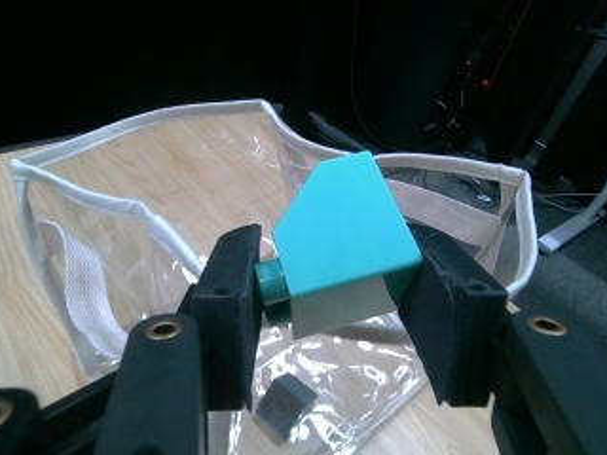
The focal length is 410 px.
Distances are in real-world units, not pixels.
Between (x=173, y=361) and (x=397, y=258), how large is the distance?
0.05 metres

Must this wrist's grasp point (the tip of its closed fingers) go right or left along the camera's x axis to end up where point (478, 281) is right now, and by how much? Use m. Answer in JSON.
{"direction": "right", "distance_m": 0.025}

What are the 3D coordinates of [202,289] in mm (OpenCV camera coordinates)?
(-18, 11, 74)

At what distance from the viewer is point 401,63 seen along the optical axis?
59.58 inches

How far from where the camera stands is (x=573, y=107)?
1725 millimetres

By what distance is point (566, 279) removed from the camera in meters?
1.45

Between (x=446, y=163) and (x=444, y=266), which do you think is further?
(x=446, y=163)

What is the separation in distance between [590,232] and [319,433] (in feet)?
5.87

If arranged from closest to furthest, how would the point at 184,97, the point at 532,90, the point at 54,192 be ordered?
the point at 54,192, the point at 184,97, the point at 532,90

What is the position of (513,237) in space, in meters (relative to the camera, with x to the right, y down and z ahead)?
(0.131, 0.007, 0.259)

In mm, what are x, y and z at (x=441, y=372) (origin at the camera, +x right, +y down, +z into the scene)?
(26, 28, 78)

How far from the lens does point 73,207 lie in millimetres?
217

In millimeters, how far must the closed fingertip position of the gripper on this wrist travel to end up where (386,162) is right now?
160

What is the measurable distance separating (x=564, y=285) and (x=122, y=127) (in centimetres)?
154.7

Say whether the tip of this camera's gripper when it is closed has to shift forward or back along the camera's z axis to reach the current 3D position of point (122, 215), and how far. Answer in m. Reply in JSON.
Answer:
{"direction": "forward", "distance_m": 0.089}

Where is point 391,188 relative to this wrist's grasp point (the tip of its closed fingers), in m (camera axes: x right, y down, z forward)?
(0.060, -0.036, 0.201)

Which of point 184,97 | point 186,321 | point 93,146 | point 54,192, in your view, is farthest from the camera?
point 184,97

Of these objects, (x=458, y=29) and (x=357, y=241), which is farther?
(x=458, y=29)

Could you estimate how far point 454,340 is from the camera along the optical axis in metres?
0.07

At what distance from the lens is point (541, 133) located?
187.2cm

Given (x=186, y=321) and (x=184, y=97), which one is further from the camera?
(x=184, y=97)

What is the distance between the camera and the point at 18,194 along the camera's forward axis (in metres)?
0.23

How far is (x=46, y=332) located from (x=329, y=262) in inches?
13.42

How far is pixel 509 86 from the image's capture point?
1800 mm

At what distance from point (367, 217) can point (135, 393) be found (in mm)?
55

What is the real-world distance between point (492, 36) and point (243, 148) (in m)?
1.62

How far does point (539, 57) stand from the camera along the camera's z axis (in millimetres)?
1650
